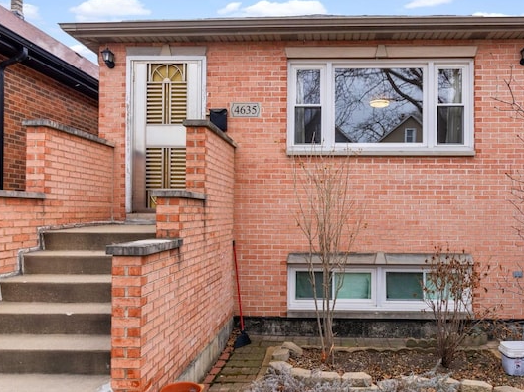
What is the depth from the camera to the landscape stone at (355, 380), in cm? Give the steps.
Edge pixels: (342, 379), (371, 379)
True size across the view ≈ 28.4 cm
Size in the image = 371 − 342 = 29 px
Focal length ≈ 380 px
Depth = focal length × true size ÷ size in the image = 380 × 28.4 ÷ 29 = 372.1 cm
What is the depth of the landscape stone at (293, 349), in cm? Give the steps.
Edge pixels: (283, 343), (302, 355)
True size across the view ≈ 27.5 cm
Size in the image = √((302 − 283)² + (355 − 343)²) = 22 px
Depth = focal length × true size ÷ size in the image = 380 × 27.5 ÷ 22 = 475.0 cm
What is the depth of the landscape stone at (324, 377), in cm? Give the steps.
Edge pixels: (311, 376), (341, 377)
True size across the view ≈ 28.5 cm
Size in the image = √((341 − 311)² + (377 − 376)²) = 30 px
Depth = focal length × true size ÷ size in the image = 380 × 28.5 ÷ 30 = 361.0 cm
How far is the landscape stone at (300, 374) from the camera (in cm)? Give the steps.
Edge pixels: (291, 371), (311, 375)
True size across the view ≈ 20.4 cm
Size in the image = √((311 − 291)² + (375 − 371)²) = 20 px
Depth = focal length × true size ÷ size in the image = 380 × 20.4 ÷ 20 = 387.6 cm
